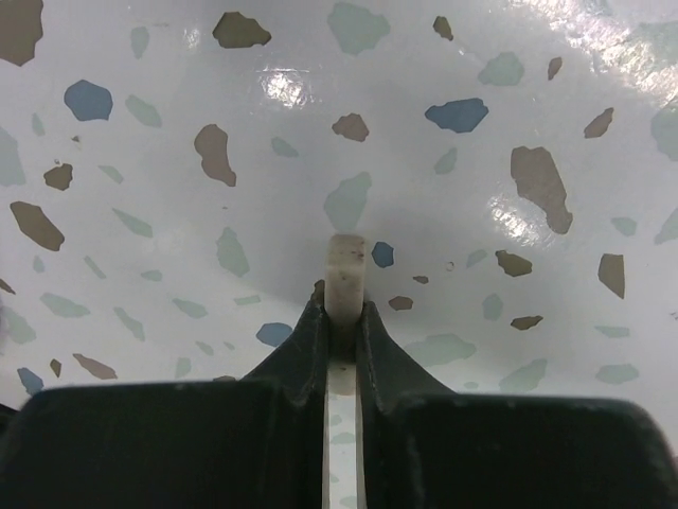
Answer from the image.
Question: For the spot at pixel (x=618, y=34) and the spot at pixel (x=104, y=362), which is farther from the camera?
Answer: The spot at pixel (x=104, y=362).

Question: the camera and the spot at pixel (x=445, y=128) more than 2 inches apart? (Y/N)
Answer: Y.

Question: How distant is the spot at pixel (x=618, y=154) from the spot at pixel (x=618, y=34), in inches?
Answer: Approx. 1.2 inches.

